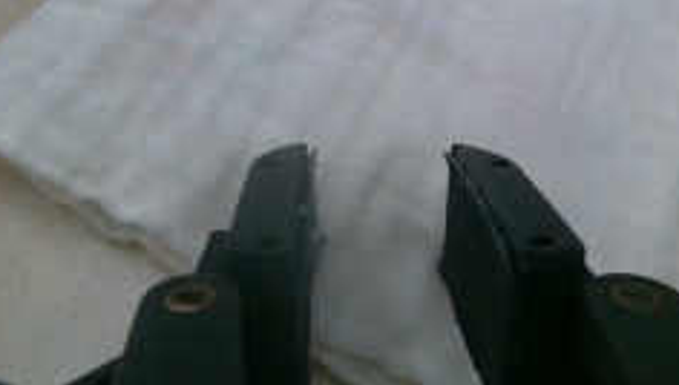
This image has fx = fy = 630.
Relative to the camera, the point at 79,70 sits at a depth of 12cm.
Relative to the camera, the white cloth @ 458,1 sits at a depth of 15cm.
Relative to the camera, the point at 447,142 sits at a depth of 13cm.
